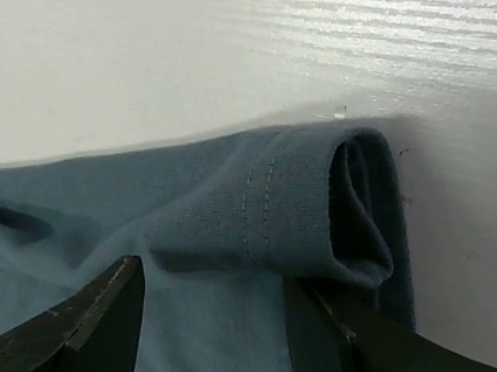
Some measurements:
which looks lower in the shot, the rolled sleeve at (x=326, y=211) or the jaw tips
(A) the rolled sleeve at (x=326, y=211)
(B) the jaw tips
B
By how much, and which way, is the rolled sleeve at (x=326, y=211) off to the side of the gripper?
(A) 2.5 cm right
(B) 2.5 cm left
A
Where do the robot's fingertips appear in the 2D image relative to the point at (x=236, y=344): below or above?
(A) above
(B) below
A
